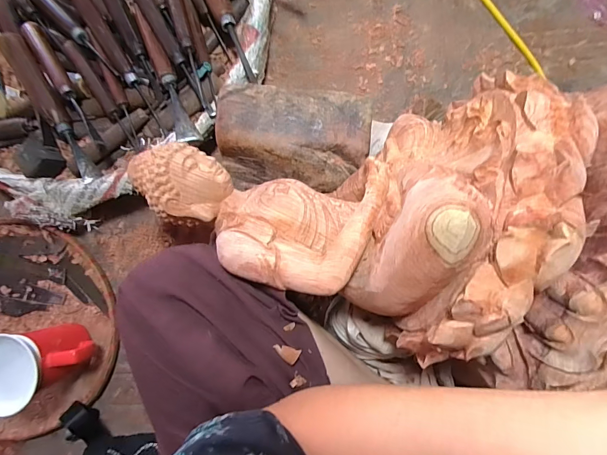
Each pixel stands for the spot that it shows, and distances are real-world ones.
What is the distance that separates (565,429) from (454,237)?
9.8 centimetres

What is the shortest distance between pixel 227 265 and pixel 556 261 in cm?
22.0

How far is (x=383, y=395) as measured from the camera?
20.0 centimetres

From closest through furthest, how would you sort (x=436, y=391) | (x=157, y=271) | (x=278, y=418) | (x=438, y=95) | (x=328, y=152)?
(x=436, y=391), (x=278, y=418), (x=157, y=271), (x=328, y=152), (x=438, y=95)

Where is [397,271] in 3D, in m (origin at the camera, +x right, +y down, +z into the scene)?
(0.062, 0.030, 0.226)

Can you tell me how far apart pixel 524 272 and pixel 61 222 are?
50.0 cm

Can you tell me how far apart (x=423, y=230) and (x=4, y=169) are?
0.52m

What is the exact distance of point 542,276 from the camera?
0.19 m

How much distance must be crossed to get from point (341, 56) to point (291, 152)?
19.2 centimetres

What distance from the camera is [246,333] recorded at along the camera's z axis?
274 mm

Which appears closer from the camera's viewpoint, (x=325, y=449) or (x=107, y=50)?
(x=325, y=449)

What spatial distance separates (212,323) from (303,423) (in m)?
0.10

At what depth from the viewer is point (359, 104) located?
1.203ft

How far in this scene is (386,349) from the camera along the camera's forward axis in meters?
0.34

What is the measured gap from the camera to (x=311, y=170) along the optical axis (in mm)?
371

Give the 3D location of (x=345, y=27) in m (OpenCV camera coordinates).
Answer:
(0.055, -0.265, 0.469)

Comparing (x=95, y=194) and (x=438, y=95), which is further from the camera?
(x=438, y=95)

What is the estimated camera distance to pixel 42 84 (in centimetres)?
40.0

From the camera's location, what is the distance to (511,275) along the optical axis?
19.5 centimetres

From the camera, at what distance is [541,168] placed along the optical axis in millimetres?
194

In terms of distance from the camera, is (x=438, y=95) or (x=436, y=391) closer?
(x=436, y=391)

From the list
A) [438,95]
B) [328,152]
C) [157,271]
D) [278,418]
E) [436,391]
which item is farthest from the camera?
[438,95]

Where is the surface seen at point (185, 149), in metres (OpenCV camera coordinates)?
(-0.105, -0.068, 0.302)
